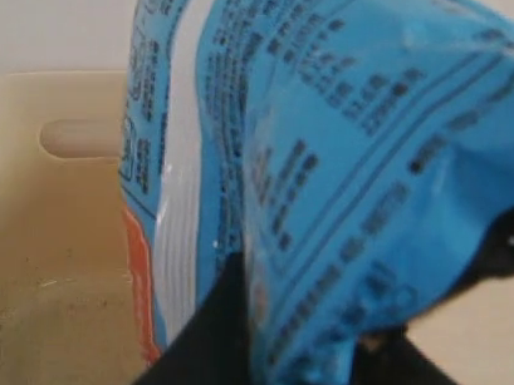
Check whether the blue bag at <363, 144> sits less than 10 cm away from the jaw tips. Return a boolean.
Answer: true
